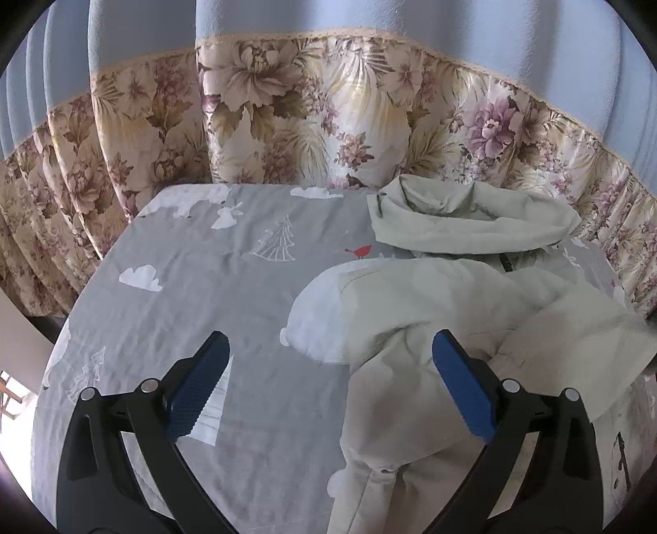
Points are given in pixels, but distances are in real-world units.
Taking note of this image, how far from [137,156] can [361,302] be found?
444mm

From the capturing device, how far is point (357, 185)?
39.3 centimetres

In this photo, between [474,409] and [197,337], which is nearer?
[474,409]

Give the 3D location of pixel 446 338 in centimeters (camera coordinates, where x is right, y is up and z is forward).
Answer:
(5.1, -3.2, 9.9)

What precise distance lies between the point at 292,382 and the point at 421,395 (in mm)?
103

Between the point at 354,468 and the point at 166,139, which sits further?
the point at 166,139

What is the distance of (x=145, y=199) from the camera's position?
0.377 meters

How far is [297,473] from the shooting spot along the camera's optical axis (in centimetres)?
13.3

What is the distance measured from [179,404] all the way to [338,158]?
37.9 cm

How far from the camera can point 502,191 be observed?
24.8 cm

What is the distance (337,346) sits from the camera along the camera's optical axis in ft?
0.686

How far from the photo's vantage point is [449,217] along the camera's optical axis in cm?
23.5

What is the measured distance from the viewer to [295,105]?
1.240 feet

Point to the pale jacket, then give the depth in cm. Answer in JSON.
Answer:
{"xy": [411, 390], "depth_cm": 13.0}

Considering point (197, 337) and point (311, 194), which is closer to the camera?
point (197, 337)

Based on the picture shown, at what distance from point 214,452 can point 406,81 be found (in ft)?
1.516

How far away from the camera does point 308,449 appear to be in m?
0.147

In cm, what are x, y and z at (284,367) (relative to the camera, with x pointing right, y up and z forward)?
(-3.6, -8.5, 19.3)
